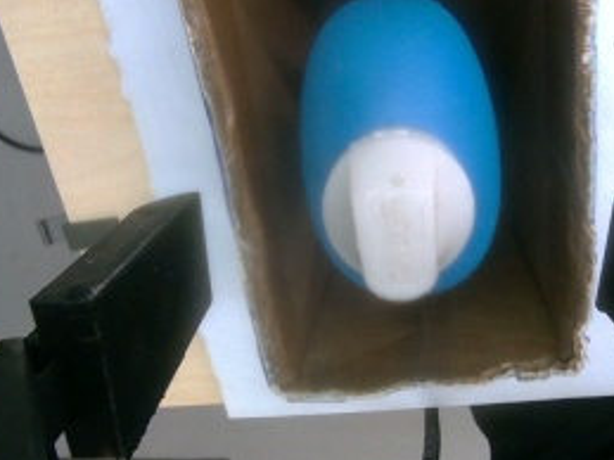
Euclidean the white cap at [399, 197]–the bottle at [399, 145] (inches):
0.5
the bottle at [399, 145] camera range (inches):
4.2
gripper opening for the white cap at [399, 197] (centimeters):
3.1
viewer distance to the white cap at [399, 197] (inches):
3.9
